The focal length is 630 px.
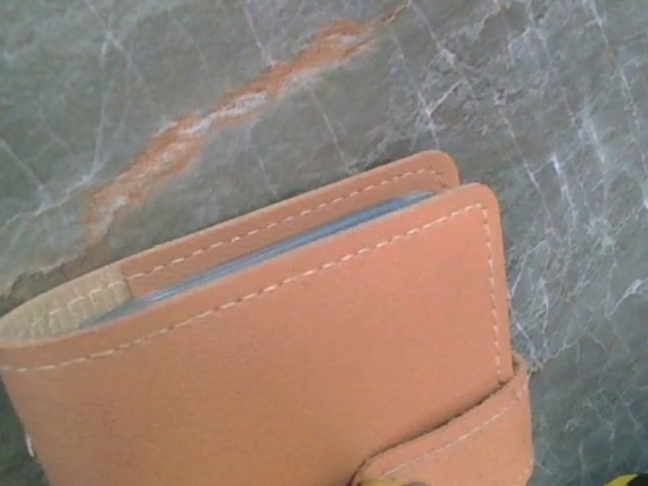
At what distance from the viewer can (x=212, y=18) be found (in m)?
0.093

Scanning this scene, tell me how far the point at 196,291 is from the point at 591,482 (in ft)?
0.427

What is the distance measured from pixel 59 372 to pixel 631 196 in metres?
0.131

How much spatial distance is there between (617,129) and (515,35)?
38 millimetres

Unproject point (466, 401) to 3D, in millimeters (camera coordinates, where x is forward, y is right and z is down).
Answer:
(100, 23, 26)

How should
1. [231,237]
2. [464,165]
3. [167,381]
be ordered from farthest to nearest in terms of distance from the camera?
[464,165]
[231,237]
[167,381]

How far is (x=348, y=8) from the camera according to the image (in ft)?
0.338

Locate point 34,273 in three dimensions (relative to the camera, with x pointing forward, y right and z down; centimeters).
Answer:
(8.4, -3.8, 0.4)

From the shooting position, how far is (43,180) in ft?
0.275

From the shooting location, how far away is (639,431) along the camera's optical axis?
163mm

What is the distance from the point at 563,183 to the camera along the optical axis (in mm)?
134

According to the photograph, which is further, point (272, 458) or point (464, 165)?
point (464, 165)

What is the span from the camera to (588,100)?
0.135 m

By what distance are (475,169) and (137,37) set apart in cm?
6.5

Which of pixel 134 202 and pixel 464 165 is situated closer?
pixel 134 202

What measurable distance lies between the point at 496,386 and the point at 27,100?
81 millimetres

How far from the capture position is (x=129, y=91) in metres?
0.088

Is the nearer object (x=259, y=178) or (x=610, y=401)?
(x=259, y=178)

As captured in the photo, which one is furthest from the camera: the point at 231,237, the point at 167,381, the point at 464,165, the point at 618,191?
the point at 618,191

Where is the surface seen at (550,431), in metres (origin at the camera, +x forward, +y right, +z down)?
(0.143, 0.054, 0.045)

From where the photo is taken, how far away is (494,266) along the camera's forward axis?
9.9 centimetres

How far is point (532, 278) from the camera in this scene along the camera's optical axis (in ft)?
0.436

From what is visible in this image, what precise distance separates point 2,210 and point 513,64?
9.3 centimetres
